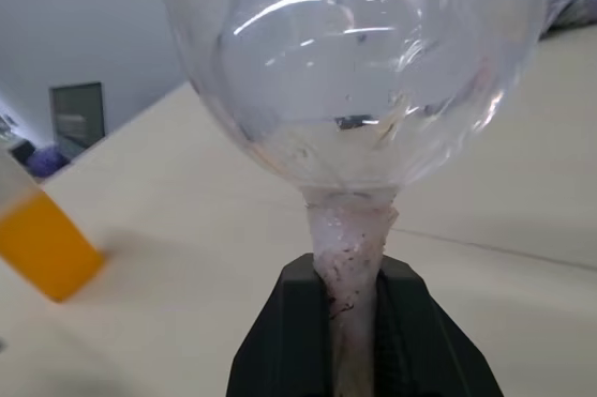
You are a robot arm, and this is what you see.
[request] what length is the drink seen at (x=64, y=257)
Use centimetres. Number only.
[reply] 8.9
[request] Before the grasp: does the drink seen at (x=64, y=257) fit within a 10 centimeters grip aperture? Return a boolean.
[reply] True
